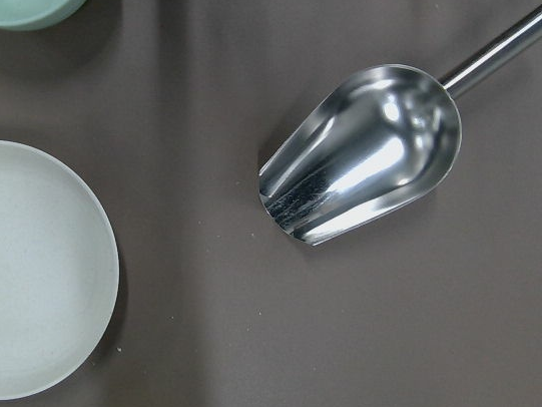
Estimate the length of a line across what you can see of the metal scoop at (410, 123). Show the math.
Real span ~ 9.2 cm
Edges: (382, 65), (439, 182)
Span in pixels = sqrt((439 - 382)**2 + (182 - 65)**2) = 130 px
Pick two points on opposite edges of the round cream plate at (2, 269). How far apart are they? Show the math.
Real span ~ 20.3 cm
Edges: (10, 142), (10, 399)
Span in pixels = 399 - 142 = 257 px
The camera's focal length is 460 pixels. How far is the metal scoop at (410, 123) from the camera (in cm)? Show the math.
Distance = focal length * real span / span in pixels = 460 * 9.2 / 130 = 32.6 cm
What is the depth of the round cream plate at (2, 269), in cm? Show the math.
Distance = focal length * real span / span in pixels = 460 * 20.3 / 257 = 36.3 cm
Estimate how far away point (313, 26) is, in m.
0.355
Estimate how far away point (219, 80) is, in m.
0.360
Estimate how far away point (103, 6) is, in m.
0.361
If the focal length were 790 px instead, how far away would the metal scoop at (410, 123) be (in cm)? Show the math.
Distance = focal length * real span / span in pixels = 790 * 9.2 / 130 = 55.9 cm
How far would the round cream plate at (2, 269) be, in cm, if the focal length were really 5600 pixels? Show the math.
Distance = focal length * real span / span in pixels = 5600 * 20.3 / 257 = 442.3 cm
